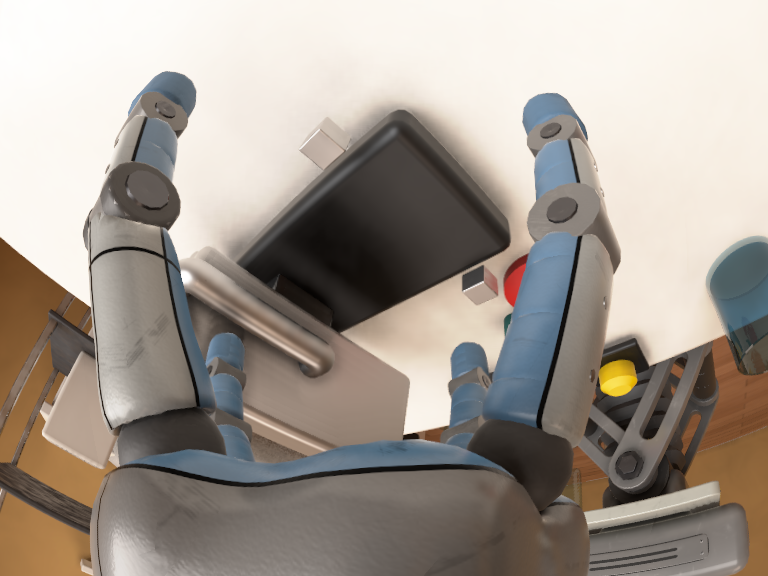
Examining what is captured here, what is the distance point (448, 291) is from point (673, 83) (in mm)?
207

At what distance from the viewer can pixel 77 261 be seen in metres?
0.335

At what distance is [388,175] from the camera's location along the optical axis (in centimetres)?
18.5

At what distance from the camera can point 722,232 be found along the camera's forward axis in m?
0.195

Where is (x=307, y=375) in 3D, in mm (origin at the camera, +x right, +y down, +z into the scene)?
(-40, 46, 195)

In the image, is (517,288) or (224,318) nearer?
(224,318)

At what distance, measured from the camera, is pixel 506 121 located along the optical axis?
180mm

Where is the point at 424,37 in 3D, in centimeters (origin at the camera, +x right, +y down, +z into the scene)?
(1.9, -11.7, 15.4)

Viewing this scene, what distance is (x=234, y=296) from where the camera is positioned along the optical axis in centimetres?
16.2

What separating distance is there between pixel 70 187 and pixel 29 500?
0.619m

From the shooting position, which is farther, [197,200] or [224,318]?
[197,200]

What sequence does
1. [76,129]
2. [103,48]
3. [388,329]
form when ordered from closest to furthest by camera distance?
1. [103,48]
2. [76,129]
3. [388,329]

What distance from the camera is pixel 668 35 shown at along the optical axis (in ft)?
0.399

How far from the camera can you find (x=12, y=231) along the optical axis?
0.314m

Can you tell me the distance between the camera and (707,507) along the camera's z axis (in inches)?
11.25

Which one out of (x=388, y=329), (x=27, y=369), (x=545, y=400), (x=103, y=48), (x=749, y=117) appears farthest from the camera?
(x=27, y=369)

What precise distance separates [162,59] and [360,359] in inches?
8.51

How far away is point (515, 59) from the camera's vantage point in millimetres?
154

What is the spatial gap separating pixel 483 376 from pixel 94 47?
11.28 inches

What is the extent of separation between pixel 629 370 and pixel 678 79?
0.246 meters

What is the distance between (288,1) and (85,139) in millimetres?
193

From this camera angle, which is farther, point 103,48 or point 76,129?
point 76,129

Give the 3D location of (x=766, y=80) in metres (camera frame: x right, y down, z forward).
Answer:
(0.210, -0.114, 0.114)
